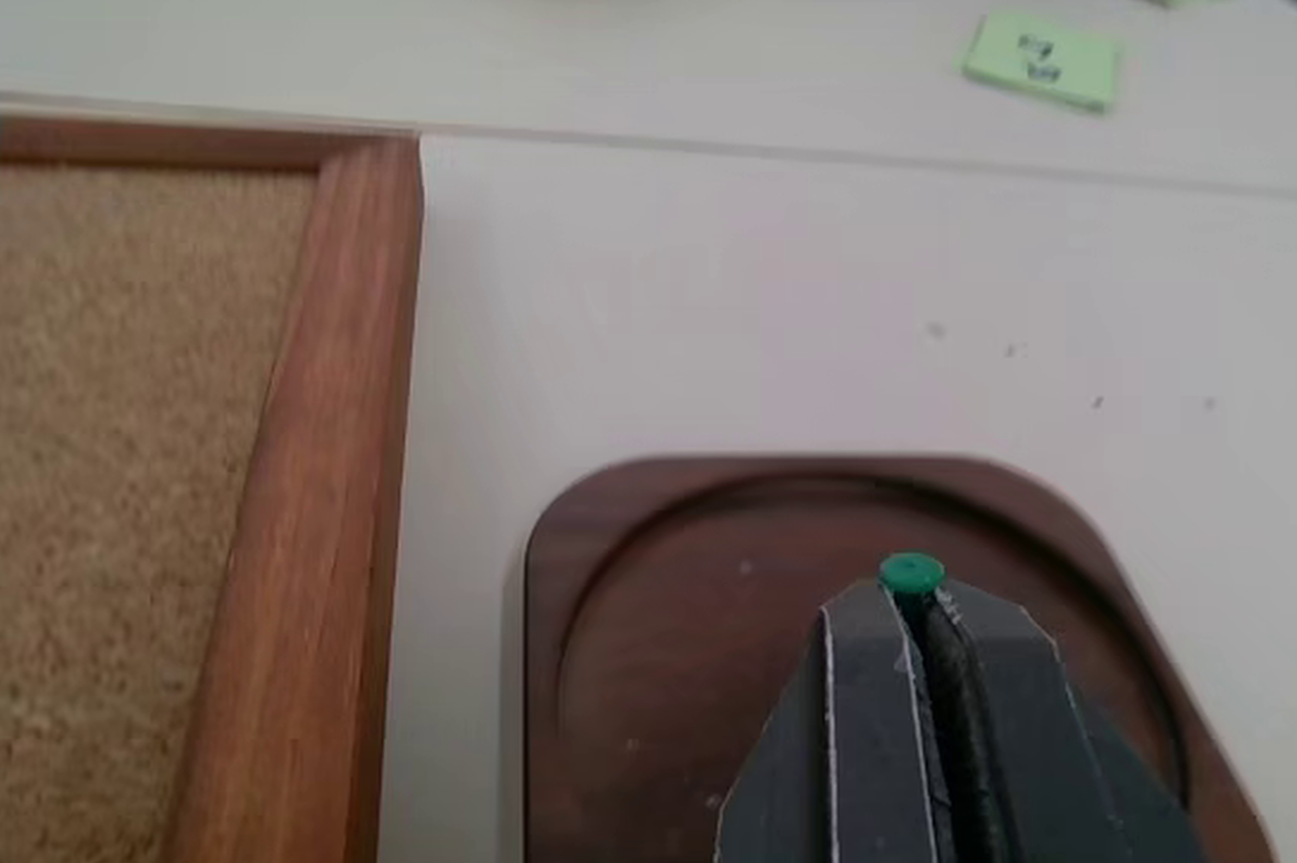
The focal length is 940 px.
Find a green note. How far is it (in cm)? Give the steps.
Pixel: (1024, 53)
Edges: (976, 40), (1114, 76)
Size in the image = sqrt((1114 - 976)**2 + (76 - 40)**2) = 143 px
Physical size ~ 5.5 cm
Distance from the camera = focal length * physical size / size in the image = 940 * 5.5 / 143 = 36.2 cm
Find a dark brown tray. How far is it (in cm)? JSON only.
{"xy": [678, 573], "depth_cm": 13.8}
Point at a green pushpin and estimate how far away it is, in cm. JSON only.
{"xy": [911, 573], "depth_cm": 9.7}
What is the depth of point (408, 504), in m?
0.144
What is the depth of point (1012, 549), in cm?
15.5
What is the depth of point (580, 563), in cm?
13.5
